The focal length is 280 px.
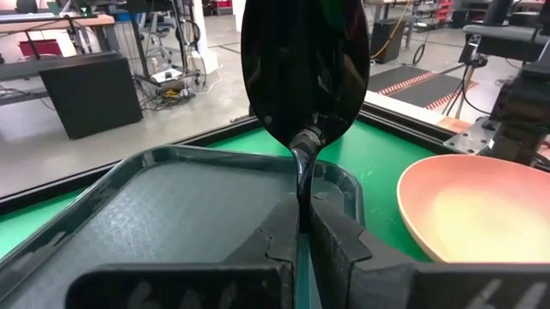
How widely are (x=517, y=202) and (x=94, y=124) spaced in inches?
114.63

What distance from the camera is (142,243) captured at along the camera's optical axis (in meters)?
0.329

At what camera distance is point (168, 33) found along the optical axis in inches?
148.71

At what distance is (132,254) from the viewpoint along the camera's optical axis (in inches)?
12.40

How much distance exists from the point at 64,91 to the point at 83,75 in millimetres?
196

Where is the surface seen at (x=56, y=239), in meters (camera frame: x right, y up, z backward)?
(-0.261, -0.096, -0.325)

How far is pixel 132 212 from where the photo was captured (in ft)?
1.221

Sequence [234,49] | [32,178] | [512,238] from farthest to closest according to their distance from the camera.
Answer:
[234,49] > [32,178] > [512,238]

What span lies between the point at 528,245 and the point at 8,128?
364.8cm

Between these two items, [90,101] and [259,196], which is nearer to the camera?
[259,196]

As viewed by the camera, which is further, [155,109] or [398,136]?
[155,109]

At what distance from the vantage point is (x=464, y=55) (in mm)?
897

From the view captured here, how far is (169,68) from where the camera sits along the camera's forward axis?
3.554 meters

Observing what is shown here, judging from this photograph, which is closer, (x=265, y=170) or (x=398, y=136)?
(x=265, y=170)

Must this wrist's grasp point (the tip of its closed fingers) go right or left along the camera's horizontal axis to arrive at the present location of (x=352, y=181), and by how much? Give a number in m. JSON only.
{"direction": "right", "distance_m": 0.093}

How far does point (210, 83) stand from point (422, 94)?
2.573 m

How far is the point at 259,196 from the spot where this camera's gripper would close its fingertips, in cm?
29.2

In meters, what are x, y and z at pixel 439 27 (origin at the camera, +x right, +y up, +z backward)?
(3.043, 2.435, -5.169)

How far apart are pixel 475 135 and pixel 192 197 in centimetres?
50.1

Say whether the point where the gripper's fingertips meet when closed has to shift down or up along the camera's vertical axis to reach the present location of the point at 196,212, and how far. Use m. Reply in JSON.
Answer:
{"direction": "down", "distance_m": 0.054}

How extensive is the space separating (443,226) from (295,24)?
1.112 ft

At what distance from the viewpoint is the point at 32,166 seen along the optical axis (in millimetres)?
2080

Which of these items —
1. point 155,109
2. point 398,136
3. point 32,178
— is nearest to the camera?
point 398,136

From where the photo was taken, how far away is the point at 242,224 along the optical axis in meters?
0.352

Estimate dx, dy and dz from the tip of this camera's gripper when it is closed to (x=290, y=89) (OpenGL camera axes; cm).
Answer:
(-0.5, 4.6, -0.2)

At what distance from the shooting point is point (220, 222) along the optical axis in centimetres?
35.6

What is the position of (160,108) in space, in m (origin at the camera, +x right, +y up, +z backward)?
(-1.271, 0.531, -3.009)
